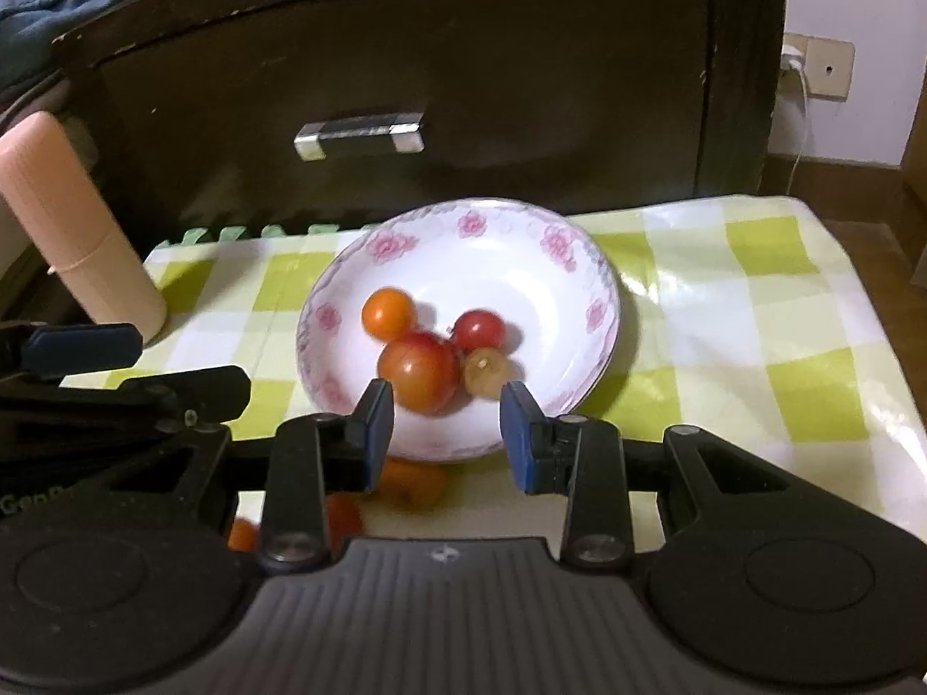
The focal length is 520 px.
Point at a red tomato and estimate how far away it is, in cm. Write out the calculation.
Location: (480, 328)
Edge pixels: (452, 333), (504, 327)
Size in the image = √((504 - 452)² + (333 - 327)²) = 52 px
True size ≈ 2.9 cm
Depth = focal length · true size / size in the image = 520 · 2.9 / 52 = 29.0 cm
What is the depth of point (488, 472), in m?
0.254
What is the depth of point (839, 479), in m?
0.192
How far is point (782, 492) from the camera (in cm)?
6.1
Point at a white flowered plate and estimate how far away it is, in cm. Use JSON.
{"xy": [511, 258], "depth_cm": 34.0}
